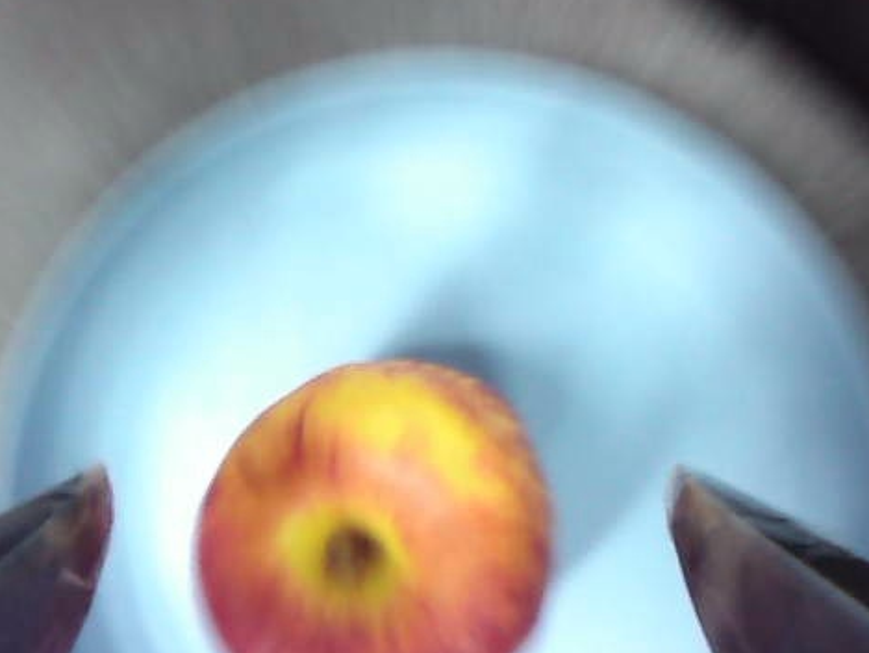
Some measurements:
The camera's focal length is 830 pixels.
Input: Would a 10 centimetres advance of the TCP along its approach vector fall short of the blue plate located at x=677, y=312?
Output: no
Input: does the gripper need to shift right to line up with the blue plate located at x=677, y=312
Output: yes
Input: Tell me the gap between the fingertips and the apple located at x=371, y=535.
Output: About 0.9 centimetres.
